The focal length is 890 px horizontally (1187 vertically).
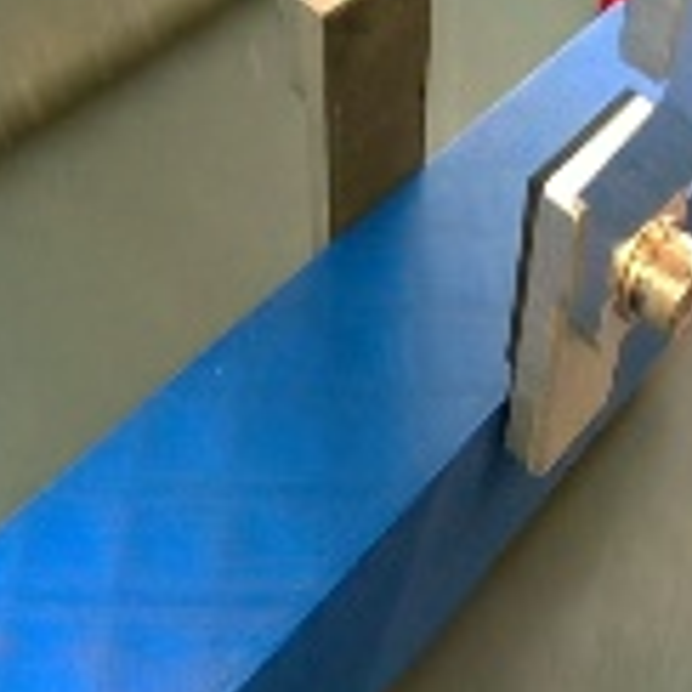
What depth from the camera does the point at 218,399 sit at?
12.9 cm

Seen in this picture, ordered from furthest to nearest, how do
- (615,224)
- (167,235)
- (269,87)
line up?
1. (269,87)
2. (167,235)
3. (615,224)

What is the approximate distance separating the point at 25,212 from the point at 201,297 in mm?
51

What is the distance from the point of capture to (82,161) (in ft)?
0.793

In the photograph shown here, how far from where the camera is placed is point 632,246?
0.352ft

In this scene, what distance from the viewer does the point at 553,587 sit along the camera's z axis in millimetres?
174

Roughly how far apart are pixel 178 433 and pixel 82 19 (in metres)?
0.153

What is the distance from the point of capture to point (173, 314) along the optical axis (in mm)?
213

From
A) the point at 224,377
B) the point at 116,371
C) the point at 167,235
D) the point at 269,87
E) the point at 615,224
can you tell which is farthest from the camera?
the point at 269,87

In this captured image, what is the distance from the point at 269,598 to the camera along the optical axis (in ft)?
0.366

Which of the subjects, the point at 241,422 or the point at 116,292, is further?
the point at 116,292

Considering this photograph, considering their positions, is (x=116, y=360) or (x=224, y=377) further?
(x=116, y=360)

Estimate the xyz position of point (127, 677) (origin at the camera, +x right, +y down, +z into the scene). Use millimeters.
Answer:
(-26, 30, 105)

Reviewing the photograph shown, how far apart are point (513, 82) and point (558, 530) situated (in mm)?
118

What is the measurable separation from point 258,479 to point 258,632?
1.8cm

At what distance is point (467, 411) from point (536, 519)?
60mm

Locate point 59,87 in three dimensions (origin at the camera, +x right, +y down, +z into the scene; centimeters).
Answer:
(-7.6, -5.1, 24.9)

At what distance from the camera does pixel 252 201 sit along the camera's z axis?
0.769ft

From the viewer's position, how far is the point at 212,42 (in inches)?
10.63

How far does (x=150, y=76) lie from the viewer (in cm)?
26.1

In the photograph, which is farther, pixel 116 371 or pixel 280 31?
pixel 280 31

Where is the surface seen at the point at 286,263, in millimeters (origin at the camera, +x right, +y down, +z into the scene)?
(-14, -14, 222)
